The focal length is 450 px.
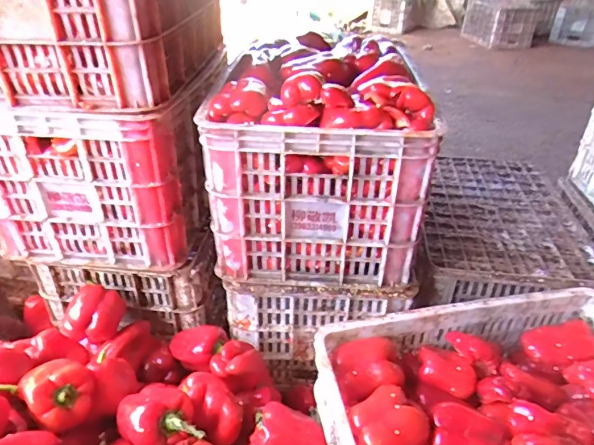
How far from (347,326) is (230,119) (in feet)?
1.190

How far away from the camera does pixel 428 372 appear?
69.2cm

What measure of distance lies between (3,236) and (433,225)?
0.828 m

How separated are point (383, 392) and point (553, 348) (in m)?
0.339

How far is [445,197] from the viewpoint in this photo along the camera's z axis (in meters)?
1.057

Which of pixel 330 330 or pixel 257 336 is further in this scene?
pixel 257 336

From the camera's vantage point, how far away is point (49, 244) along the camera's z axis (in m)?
0.789

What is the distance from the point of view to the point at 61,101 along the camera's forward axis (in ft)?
2.103

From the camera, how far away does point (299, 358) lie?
2.889 feet

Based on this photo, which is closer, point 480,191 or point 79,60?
point 79,60

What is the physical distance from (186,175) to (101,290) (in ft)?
0.842

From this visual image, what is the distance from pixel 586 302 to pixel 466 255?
0.694 feet

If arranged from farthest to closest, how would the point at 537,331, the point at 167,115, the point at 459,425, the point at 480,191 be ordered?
the point at 480,191
the point at 537,331
the point at 167,115
the point at 459,425

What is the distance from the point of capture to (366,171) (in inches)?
25.38

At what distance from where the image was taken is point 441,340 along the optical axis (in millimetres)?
765

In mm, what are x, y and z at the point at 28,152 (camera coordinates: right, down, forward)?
(-413, -108, 690)

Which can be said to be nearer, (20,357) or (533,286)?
(20,357)

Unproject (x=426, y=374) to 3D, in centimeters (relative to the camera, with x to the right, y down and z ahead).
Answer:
(19.9, 23.5, 69.2)

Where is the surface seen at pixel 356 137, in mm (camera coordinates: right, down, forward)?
(81, -115, 606)

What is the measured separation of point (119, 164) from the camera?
68.7 centimetres

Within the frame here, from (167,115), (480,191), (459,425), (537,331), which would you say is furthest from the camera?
(480,191)

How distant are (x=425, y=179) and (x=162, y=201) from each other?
41.2 cm

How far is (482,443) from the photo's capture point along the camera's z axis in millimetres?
583
